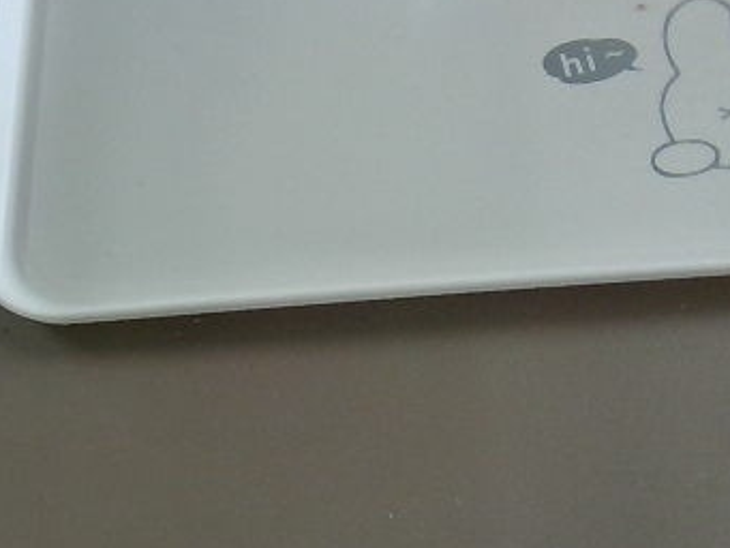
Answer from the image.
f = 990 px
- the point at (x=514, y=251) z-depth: 31 centimetres
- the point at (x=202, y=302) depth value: 31 centimetres
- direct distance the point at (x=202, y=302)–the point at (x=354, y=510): 8 centimetres
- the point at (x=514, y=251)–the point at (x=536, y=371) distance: 4 centimetres
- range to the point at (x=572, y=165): 32 centimetres
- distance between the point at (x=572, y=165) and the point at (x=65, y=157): 17 centimetres
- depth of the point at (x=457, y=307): 30 centimetres
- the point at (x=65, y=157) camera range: 34 centimetres
